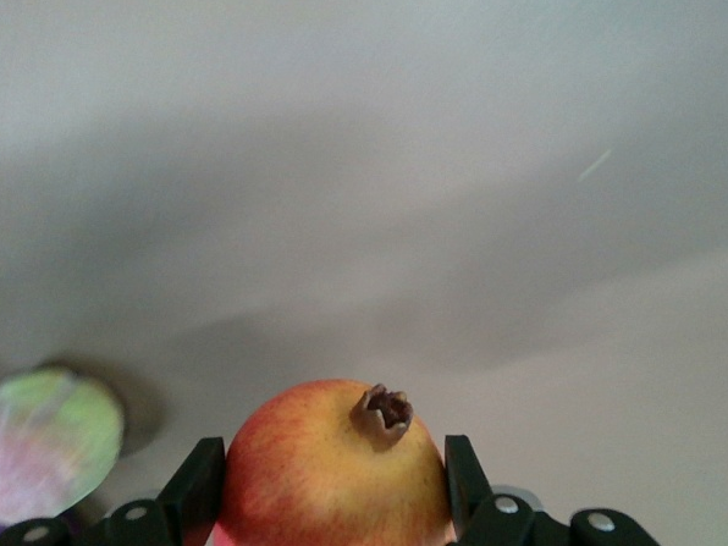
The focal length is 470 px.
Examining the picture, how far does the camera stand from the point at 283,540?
4.51 inches

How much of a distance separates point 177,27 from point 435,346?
208 millimetres

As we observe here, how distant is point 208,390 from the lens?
0.284m

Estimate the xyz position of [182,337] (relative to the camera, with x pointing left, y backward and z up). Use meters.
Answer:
(0.104, -0.270, -0.037)

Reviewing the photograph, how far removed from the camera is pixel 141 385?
279 mm

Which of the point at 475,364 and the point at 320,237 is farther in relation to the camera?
the point at 475,364

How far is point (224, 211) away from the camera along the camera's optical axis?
24.4 cm

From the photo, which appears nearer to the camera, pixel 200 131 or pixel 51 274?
pixel 200 131

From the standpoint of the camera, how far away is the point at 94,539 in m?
0.106

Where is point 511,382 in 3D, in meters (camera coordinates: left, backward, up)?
(-0.090, -0.287, -0.067)

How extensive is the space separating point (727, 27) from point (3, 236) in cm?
36.4

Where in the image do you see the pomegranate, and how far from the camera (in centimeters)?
(334,480), 12.1 centimeters

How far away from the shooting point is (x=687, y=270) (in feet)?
0.853

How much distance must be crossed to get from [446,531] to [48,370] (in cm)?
25.1

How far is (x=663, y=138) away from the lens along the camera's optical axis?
23.3cm

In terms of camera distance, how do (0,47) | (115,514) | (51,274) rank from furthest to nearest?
(51,274), (0,47), (115,514)

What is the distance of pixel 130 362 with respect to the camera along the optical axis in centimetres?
27.2

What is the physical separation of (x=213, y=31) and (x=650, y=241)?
244mm
